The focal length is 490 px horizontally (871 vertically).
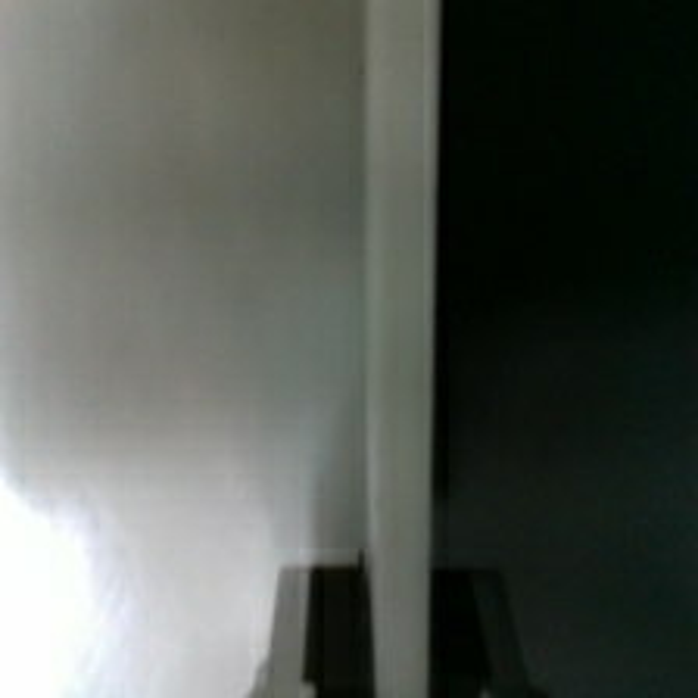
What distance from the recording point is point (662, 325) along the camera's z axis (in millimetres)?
108
